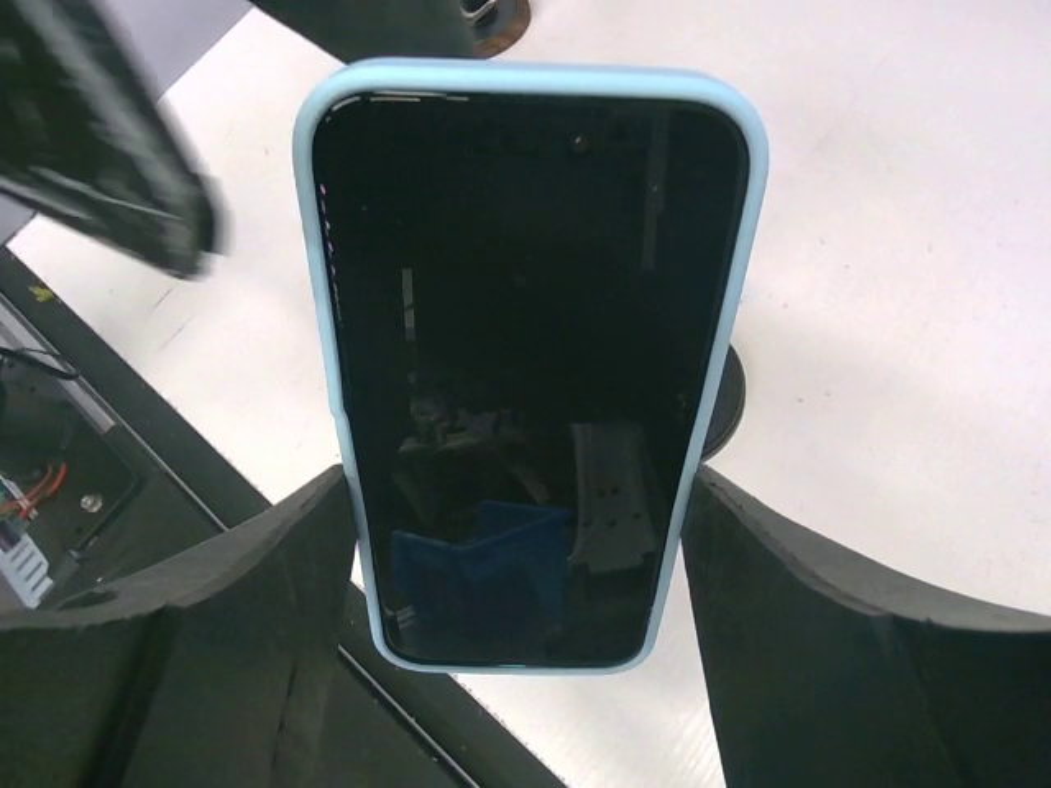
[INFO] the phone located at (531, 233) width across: 8 centimeters
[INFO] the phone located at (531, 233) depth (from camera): 11 centimeters
